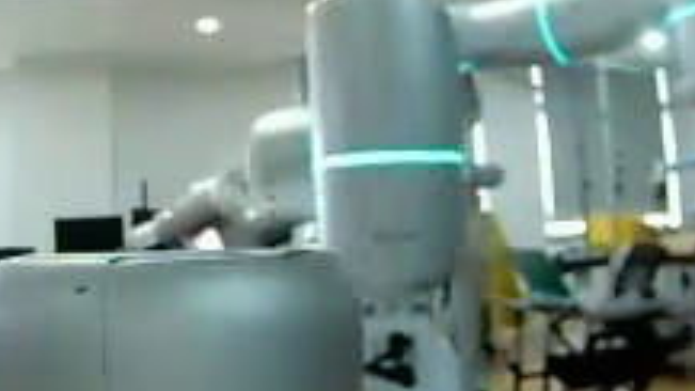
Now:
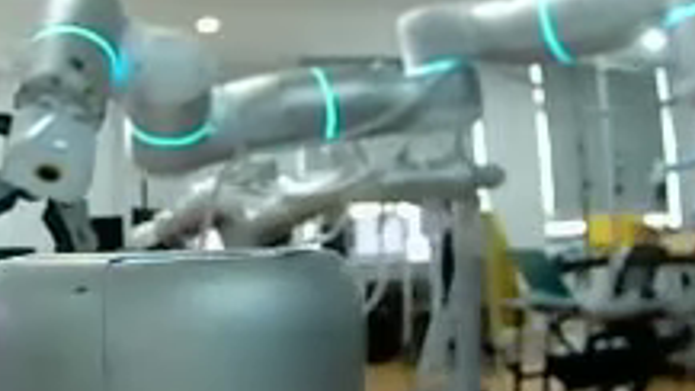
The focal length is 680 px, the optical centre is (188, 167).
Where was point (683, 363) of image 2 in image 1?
[683, 363]
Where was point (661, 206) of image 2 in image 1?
[661, 206]
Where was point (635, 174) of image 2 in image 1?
[635, 174]
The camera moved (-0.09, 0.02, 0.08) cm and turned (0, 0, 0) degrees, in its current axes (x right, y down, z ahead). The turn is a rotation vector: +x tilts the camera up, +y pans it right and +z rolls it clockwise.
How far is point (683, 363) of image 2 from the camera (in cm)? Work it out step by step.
In image 1: (683, 363)
Lens distortion: too large to triangulate
Estimated depth ≈ 323.2 cm
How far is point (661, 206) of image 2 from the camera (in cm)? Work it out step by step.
In image 1: (661, 206)
Lens distortion: too large to triangulate
Estimated depth ≈ 428.5 cm
